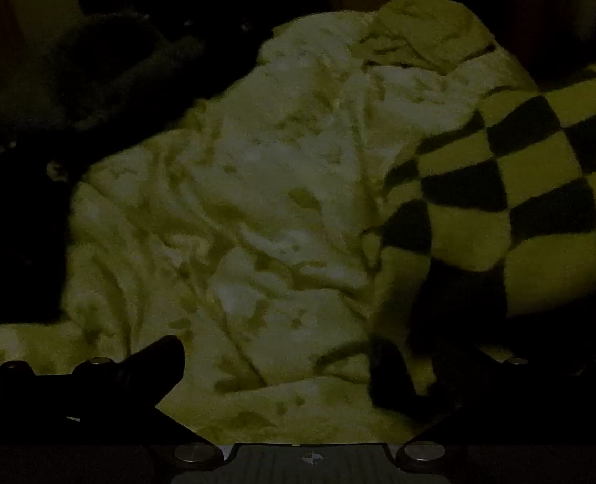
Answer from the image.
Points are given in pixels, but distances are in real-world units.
pixel (32, 339)–pixel (167, 241) distance: 203 mm
depth to pixel (415, 24): 692 mm
dist pixel (415, 24) to pixel (175, 267): 660 mm
camera range gap pixel (168, 52) over pixel (138, 220): 169 mm
